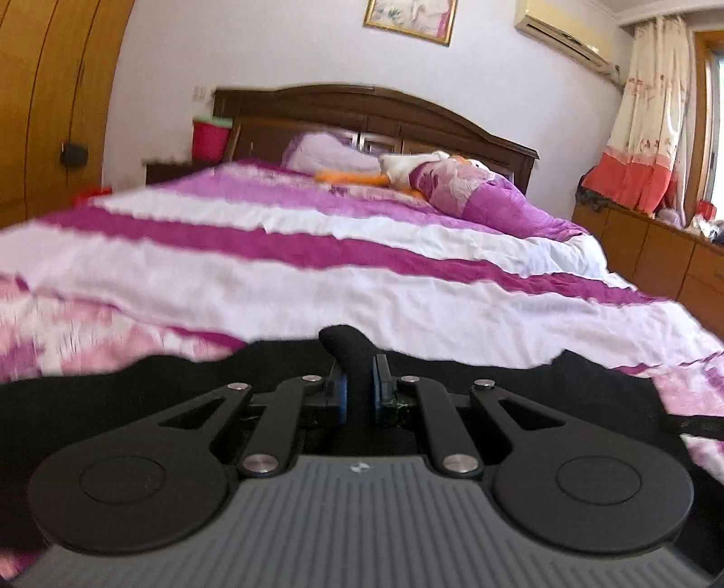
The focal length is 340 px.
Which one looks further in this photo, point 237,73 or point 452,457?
point 237,73

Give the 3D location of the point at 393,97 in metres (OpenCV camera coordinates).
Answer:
(0.195, -1.125, 1.823)

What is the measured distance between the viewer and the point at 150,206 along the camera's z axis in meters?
0.69

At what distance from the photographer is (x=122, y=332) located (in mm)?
232

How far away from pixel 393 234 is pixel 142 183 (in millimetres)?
2118

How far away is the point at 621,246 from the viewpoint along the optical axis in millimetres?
1641

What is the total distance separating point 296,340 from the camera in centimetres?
27.6

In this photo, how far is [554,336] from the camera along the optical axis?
14.70 inches

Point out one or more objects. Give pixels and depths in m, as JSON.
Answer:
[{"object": "bed", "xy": [407, 289], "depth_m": 0.410}, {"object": "black garment", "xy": [113, 407], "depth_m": 0.155}]

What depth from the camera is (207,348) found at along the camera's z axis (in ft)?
0.81

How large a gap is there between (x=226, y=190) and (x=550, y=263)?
0.97m

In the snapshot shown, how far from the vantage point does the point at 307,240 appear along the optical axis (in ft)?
1.90

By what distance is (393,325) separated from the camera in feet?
1.10

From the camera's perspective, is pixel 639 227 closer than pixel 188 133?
Yes

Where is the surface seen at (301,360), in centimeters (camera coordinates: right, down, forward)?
(-4.6, 5.9, 25.4)

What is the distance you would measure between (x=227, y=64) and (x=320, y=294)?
2.12 m

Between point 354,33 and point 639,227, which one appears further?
point 354,33
